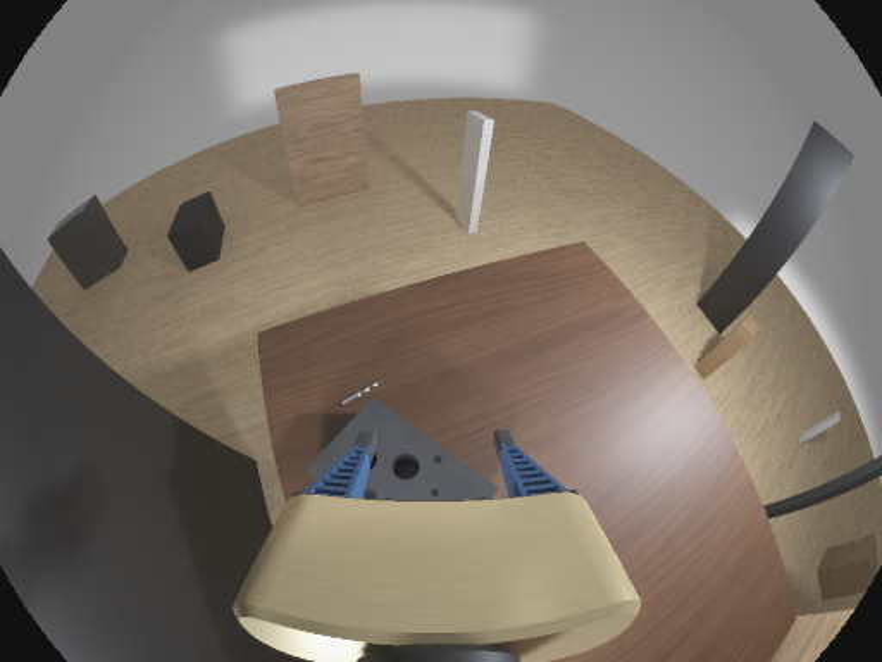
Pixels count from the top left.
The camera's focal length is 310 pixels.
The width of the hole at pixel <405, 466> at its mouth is 1.3 inches.
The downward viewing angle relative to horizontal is 55°.
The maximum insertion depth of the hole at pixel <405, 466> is 2.1 inches.
